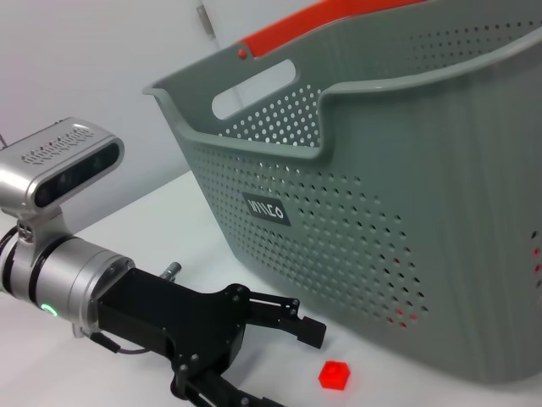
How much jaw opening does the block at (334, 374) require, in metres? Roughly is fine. Around 0.02 metres across.
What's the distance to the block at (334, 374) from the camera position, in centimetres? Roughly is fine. The block at (334, 374) sits about 35 centimetres away.
